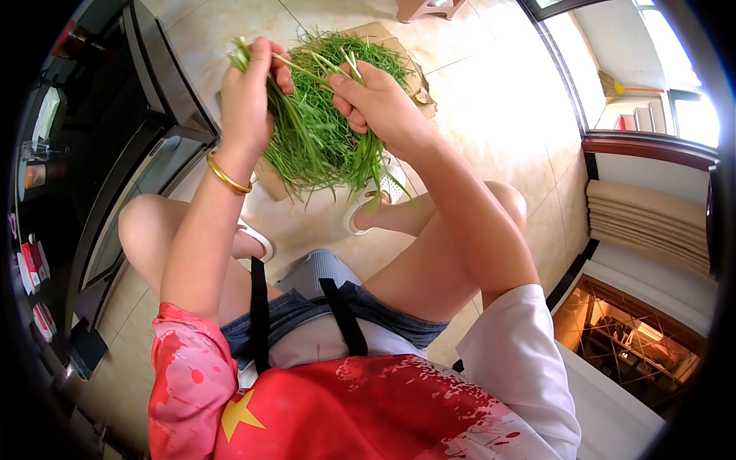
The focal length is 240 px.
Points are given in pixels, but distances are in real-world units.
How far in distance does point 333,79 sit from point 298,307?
0.367m

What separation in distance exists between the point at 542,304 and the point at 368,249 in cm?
59.6

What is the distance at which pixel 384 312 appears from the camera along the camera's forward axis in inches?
15.42

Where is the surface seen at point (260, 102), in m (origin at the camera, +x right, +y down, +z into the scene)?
(-0.104, -0.115, 0.190)

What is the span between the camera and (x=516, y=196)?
288mm

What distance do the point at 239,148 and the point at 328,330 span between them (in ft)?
0.936

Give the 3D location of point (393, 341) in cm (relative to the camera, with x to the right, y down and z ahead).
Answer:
(4.4, 19.9, 35.3)

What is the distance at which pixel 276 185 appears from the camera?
2.132 feet

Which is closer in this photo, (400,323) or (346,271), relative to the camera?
(400,323)

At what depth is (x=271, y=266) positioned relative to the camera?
0.705 metres

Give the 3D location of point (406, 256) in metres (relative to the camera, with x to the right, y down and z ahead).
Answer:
(0.069, 0.062, 0.407)

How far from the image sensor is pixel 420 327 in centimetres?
36.9

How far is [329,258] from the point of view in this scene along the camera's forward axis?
0.699 meters

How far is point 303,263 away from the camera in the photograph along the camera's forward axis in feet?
2.312

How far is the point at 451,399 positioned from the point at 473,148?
82.9 centimetres

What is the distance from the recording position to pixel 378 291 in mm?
416

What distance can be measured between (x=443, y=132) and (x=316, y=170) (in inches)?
17.88

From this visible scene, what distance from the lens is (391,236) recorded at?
793mm

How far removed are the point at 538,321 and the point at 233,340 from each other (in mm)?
409
